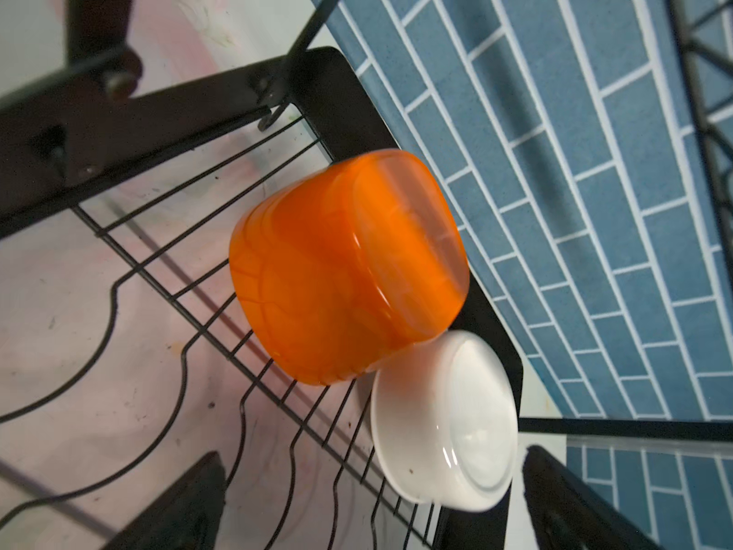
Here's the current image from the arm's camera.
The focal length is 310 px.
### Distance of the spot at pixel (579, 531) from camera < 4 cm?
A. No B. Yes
A.

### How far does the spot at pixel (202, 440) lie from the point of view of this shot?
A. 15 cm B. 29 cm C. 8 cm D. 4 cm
A.

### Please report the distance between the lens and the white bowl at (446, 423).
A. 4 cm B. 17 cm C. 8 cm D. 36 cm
B.

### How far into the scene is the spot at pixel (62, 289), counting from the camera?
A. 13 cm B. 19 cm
A.

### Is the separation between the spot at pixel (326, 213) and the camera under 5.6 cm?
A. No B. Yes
A.

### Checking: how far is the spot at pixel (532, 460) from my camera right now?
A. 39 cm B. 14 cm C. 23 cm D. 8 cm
D.

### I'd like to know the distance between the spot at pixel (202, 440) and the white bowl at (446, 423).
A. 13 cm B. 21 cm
A.

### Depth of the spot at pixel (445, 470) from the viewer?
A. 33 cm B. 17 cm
B.

